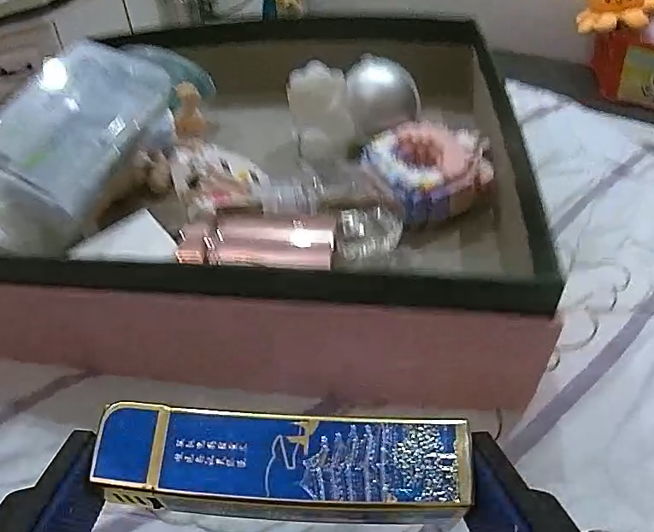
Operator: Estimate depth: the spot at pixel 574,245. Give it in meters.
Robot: 0.221
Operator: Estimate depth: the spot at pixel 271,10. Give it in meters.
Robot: 1.121
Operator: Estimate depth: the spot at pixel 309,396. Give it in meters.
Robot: 0.175
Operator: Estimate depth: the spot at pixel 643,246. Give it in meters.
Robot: 0.218
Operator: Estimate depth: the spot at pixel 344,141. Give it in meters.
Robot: 0.246
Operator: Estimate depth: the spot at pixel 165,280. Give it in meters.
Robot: 0.147
